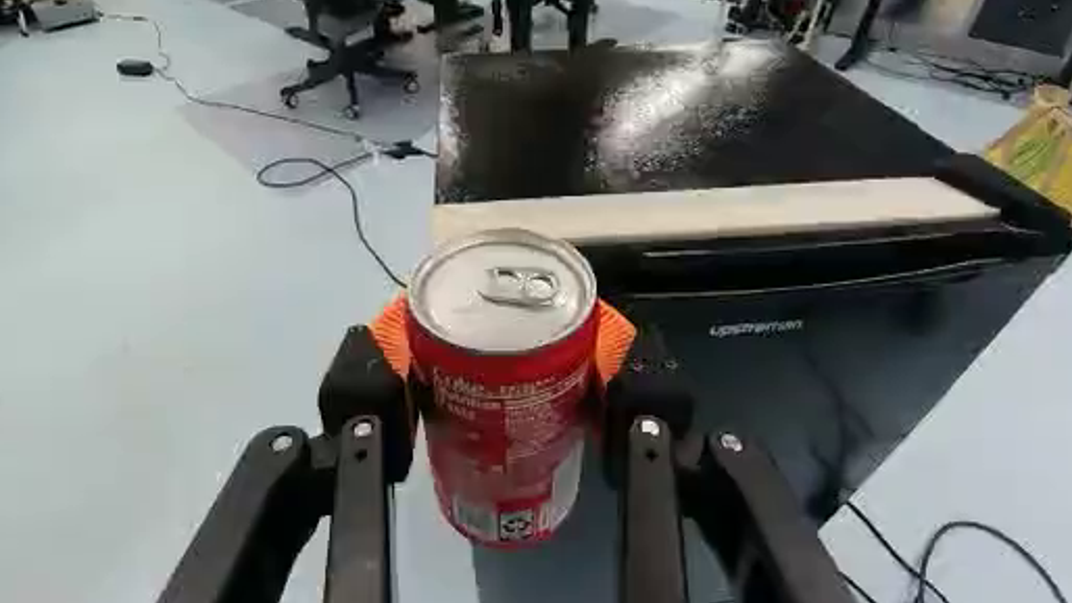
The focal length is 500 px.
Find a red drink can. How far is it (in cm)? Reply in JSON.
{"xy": [505, 418], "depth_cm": 13.9}
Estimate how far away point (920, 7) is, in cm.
272.9
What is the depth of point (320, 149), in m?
2.02
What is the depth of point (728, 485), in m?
0.11
